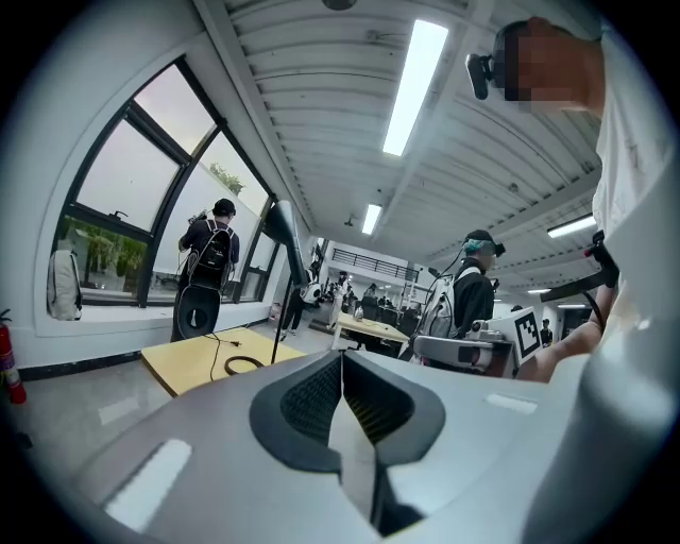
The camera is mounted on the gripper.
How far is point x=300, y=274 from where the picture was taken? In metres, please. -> ~0.49 m.
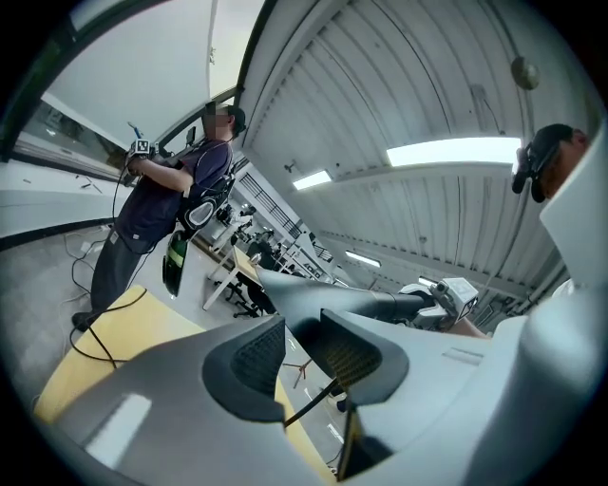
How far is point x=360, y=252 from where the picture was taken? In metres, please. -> ~3.98 m.
